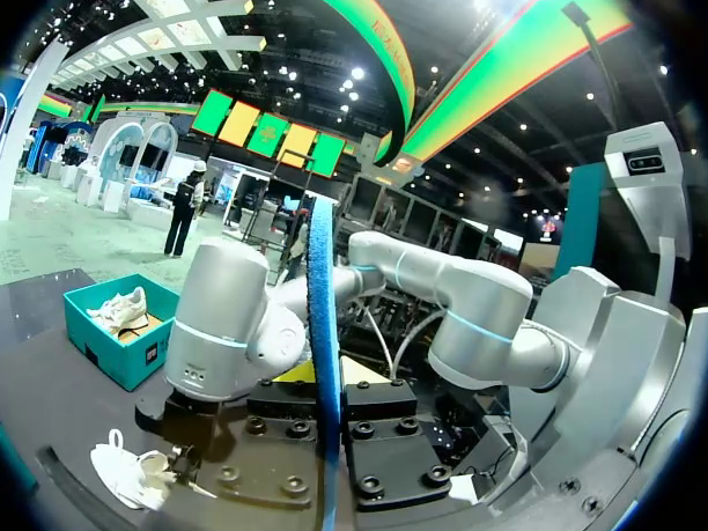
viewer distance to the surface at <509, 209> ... 6180 mm.
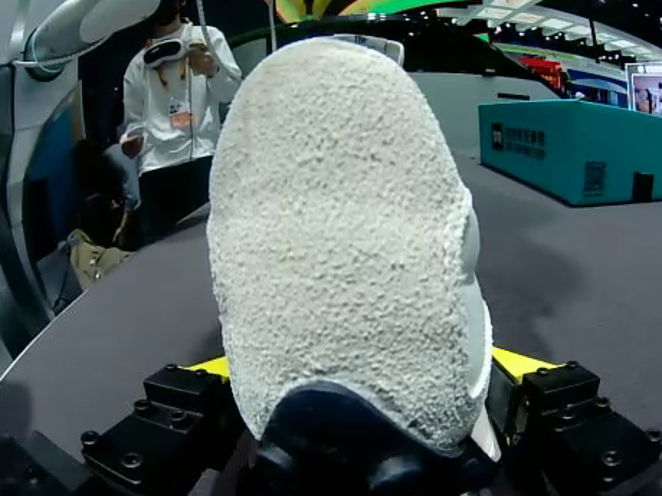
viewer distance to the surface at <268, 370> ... 63 mm.
